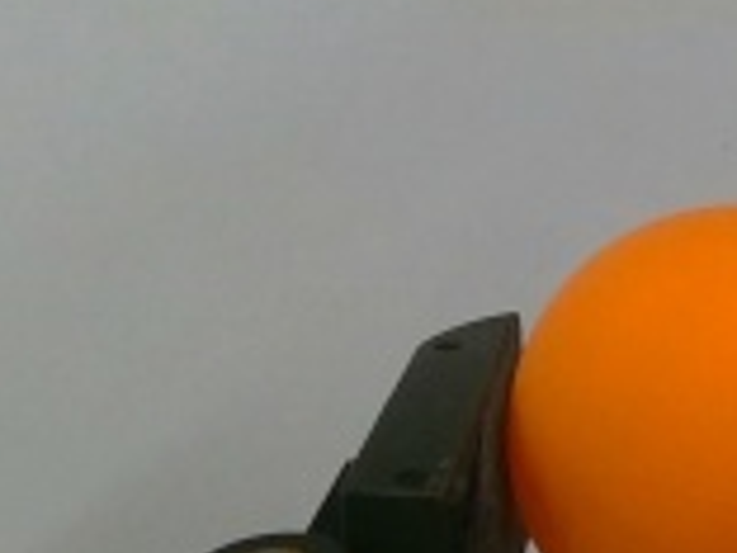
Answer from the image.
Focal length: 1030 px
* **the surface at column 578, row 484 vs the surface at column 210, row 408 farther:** the surface at column 210, row 408
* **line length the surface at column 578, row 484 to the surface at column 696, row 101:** 170 mm
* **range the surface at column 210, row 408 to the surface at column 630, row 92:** 117 mm
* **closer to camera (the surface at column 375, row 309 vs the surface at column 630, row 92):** the surface at column 375, row 309
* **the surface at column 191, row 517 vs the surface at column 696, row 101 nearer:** the surface at column 191, row 517
